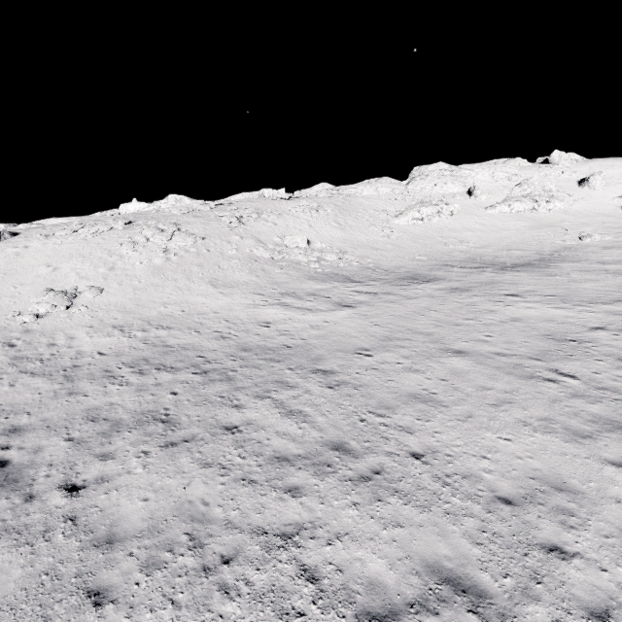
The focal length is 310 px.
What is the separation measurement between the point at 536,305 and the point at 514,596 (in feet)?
58.7

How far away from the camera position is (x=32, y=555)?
659 cm

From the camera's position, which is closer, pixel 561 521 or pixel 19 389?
pixel 561 521

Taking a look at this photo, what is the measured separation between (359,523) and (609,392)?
36.8ft

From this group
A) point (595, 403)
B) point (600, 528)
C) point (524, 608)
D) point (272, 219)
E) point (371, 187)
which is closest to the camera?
point (524, 608)

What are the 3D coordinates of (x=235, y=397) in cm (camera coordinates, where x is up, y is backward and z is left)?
(-328, -1173, 284)

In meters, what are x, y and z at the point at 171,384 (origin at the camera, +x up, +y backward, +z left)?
(-3.04, -12.90, 5.78)

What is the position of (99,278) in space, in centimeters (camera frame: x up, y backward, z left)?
(268, -2556, 1737)

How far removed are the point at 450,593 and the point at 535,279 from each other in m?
25.5

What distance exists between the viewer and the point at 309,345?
1566cm

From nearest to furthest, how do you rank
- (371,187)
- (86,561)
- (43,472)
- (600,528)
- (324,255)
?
(86,561)
(600,528)
(43,472)
(324,255)
(371,187)

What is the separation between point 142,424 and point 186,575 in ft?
18.5

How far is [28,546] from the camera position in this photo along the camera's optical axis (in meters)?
6.77

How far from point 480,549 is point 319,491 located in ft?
12.0

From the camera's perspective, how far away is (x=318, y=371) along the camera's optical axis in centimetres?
1325

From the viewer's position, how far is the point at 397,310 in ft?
65.0

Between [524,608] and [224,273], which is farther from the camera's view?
[224,273]

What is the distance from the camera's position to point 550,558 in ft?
21.3

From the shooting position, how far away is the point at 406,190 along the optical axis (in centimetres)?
5847

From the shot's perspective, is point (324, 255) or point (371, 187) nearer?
point (324, 255)

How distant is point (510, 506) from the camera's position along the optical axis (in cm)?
754

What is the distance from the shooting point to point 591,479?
8.27 metres

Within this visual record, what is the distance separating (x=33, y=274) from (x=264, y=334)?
22.9 meters
